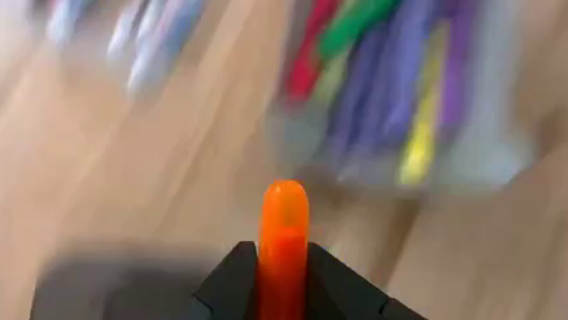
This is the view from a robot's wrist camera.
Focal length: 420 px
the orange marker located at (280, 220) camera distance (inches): 3.6
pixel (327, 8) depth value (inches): 13.2
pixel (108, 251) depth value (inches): 11.3
